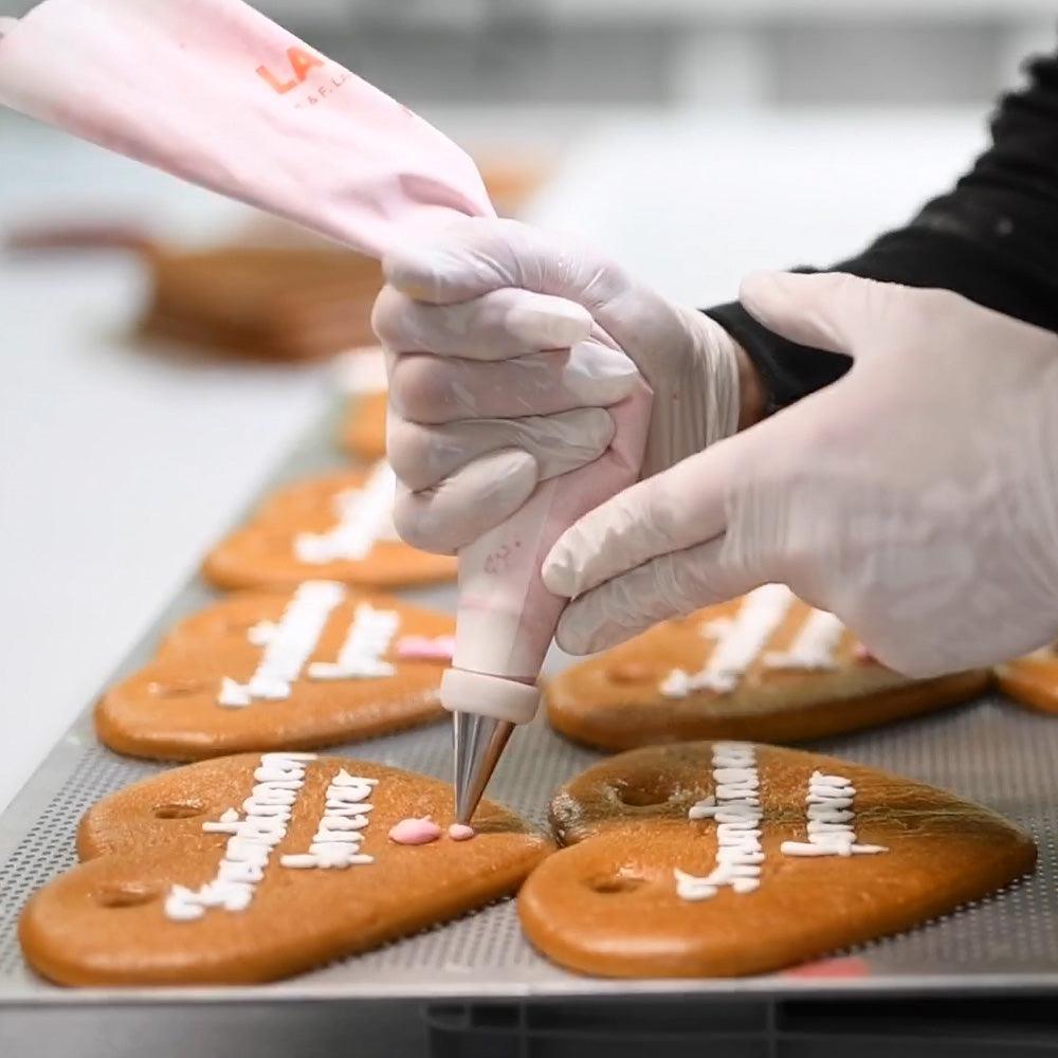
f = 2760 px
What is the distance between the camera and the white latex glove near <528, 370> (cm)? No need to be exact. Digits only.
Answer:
85
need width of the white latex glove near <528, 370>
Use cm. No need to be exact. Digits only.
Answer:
11
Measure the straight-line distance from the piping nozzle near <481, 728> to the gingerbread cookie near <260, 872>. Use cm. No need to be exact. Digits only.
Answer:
8
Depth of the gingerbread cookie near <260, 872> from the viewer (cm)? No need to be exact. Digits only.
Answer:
81
